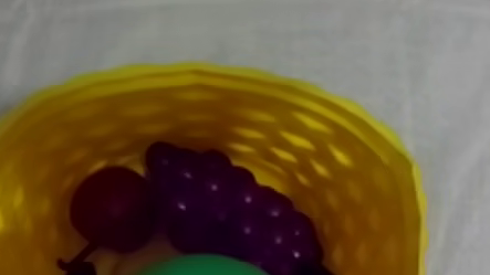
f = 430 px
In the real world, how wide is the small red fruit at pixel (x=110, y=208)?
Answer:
5.0 centimeters
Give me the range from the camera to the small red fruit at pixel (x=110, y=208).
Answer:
24.0 centimeters
